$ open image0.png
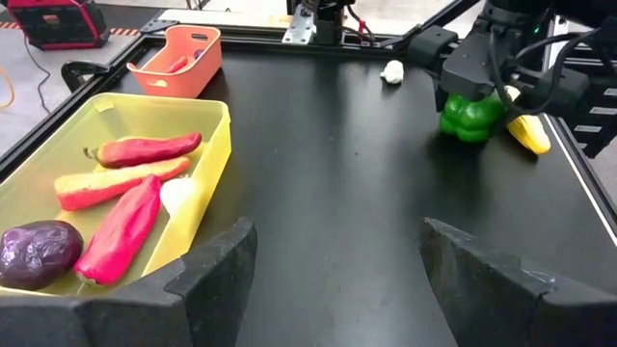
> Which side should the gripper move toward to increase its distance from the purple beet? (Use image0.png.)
right
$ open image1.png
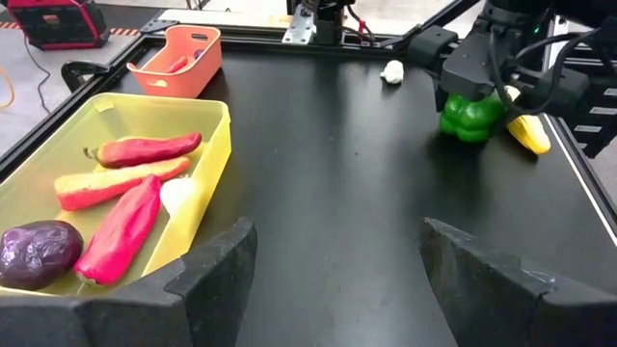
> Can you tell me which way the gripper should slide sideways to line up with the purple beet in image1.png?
left
